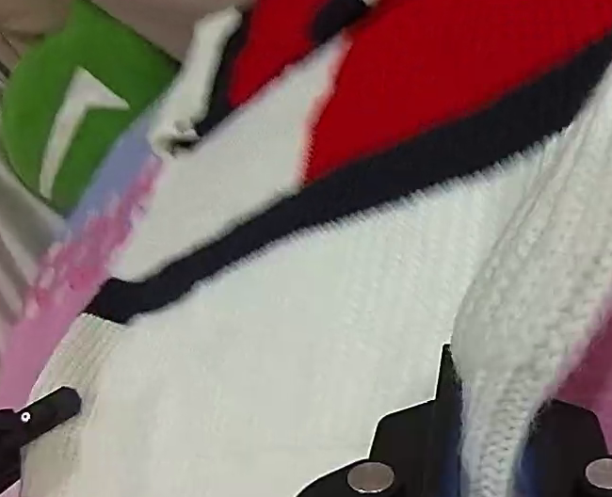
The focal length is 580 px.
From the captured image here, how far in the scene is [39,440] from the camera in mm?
362

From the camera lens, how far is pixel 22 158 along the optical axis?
3.234 ft

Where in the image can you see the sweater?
(407, 114)

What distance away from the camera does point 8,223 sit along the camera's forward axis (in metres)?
0.989

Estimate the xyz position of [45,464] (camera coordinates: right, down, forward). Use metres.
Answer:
(-0.190, 0.145, 0.352)

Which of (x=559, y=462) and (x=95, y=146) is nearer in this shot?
(x=559, y=462)

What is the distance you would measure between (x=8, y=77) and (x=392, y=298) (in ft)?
3.643

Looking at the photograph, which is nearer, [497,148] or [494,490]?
[494,490]

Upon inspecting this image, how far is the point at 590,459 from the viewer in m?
0.079

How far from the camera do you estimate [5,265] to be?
96.5 cm

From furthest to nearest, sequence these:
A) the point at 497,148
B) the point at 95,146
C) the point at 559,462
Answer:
the point at 95,146
the point at 497,148
the point at 559,462

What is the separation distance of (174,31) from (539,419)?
33.91 inches

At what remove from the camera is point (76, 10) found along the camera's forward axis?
860mm

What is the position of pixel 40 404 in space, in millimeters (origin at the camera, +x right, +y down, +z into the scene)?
(-181, 100, 342)

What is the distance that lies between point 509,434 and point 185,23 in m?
0.841

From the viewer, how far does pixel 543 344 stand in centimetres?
10.2

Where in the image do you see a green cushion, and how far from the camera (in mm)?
(78, 114), 898 mm

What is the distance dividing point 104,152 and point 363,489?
922 millimetres

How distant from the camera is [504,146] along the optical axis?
0.643 feet
